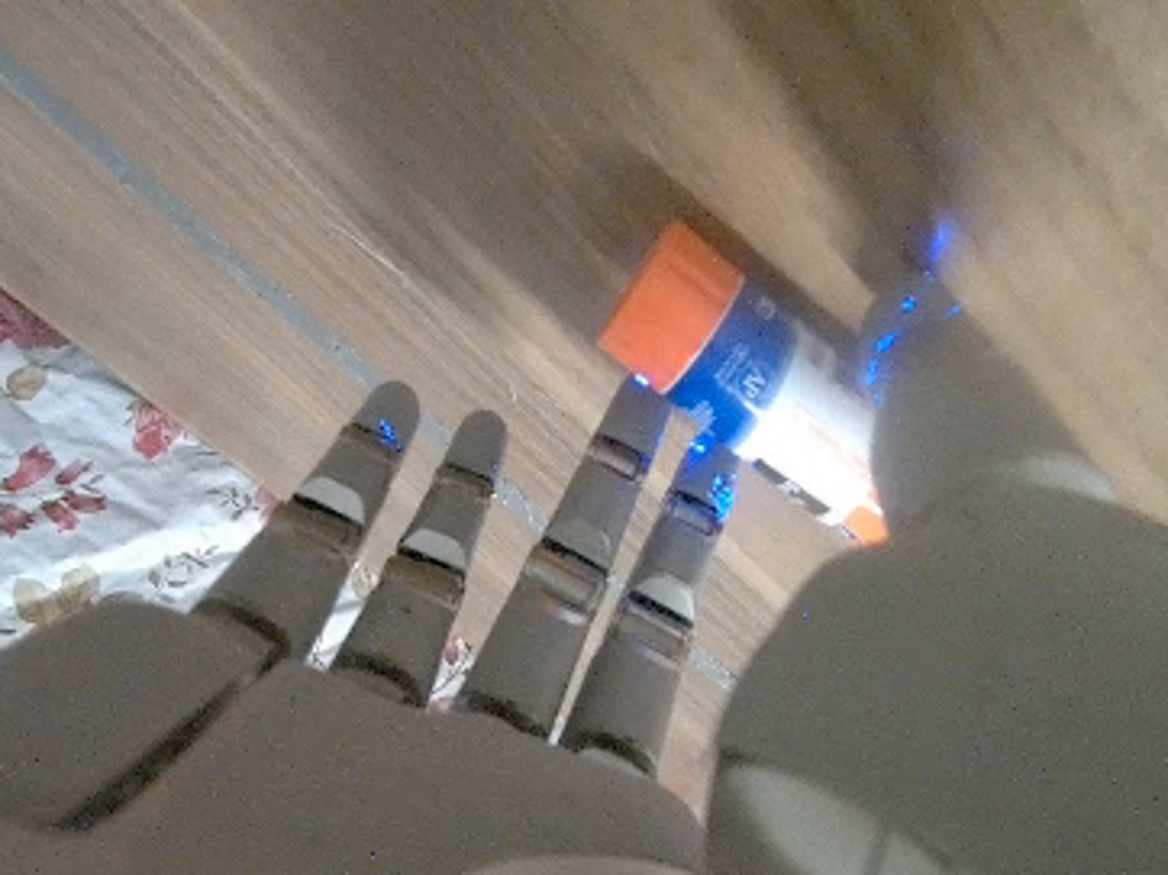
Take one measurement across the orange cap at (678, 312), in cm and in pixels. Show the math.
True size ≈ 1.6 cm
Edge pixels: (633, 285), (710, 332)
Size in the image = √((710 − 633)² + (332 − 285)²) = 90 px
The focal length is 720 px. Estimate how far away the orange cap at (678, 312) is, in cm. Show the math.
Depth = focal length × true size ÷ size in the image = 720 × 1.6 ÷ 90 = 12.8 cm
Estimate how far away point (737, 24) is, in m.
0.11
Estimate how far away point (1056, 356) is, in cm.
12.5
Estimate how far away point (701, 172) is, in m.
0.13
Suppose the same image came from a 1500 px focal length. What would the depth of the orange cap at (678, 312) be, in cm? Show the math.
Depth = focal length × true size ÷ size in the image = 1500 × 1.6 ÷ 90 = 26.7 cm
